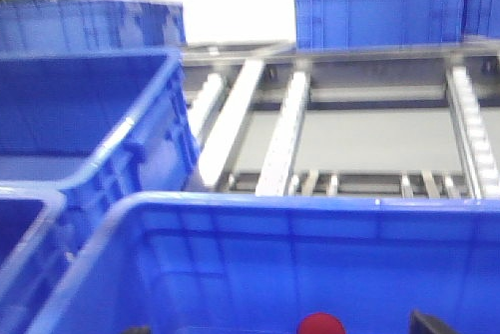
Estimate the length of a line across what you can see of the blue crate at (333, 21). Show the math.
Physical size ≈ 39.1 cm
Opposite edges: (296, 21), (461, 21)
Apparent size = 461 − 296 = 165 px
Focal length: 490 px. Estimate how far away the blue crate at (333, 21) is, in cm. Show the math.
Distance from the camera = focal length × physical size / apparent size = 490 × 39.1 / 165 = 116.1 cm
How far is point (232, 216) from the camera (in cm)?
39.0
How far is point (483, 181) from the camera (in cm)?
62.3
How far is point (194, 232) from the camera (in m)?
0.41
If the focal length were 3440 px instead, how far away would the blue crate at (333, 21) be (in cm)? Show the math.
Distance from the camera = focal length × physical size / apparent size = 3440 × 39.1 / 165 = 815.2 cm
